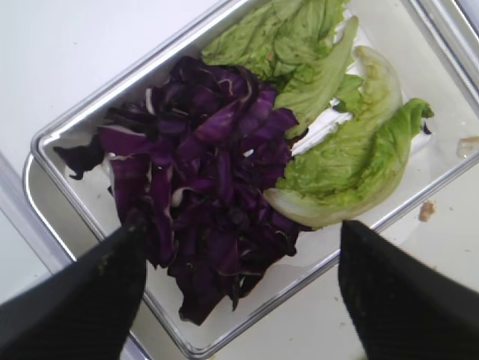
To switch this shot from landscape to portrait, suppose you rotate it a quarter turn to the right, clockwise. Would the cabbage at (201, 180) then sit above or below the lettuce at (337, 150)? -> above
When the lettuce at (337, 150) and the cabbage at (201, 180) are slid together sideways, which edge of the cabbage at (201, 180) makes contact, right or left? -> right
